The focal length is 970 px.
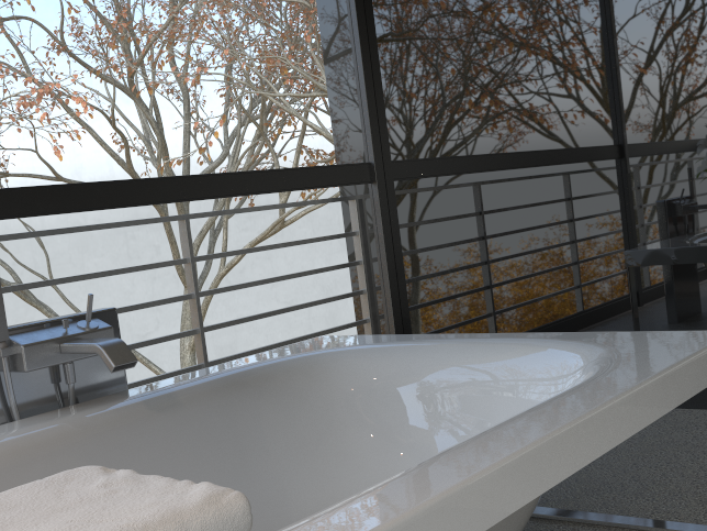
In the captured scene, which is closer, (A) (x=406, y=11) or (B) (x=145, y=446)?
(B) (x=145, y=446)

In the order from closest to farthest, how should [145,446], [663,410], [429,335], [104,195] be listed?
[663,410] → [145,446] → [429,335] → [104,195]

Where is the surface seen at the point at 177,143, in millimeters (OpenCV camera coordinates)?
(-933, -646, 5198)

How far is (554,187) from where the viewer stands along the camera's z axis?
3834 mm

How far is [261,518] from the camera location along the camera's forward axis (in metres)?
2.44

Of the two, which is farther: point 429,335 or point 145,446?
point 429,335

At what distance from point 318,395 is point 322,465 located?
0.20 meters

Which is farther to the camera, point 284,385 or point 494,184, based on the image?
point 494,184

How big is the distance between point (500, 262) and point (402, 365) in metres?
1.46

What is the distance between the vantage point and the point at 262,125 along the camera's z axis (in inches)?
697

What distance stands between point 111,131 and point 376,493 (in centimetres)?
392

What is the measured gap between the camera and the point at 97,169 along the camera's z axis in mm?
4798

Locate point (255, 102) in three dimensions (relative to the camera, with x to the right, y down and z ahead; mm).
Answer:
(-2025, -3354, 20201)

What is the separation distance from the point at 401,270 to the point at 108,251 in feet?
4.70

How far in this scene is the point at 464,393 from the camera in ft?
8.40

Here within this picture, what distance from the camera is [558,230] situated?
3848 millimetres

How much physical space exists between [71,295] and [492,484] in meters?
3.46

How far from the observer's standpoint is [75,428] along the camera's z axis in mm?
2223

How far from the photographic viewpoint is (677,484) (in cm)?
277

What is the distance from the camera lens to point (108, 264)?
15.6ft

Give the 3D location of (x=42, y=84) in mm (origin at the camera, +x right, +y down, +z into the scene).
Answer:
(-5012, -2918, 15864)

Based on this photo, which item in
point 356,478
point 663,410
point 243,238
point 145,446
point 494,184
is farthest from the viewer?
point 243,238

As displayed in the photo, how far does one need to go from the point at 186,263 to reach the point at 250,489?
434cm
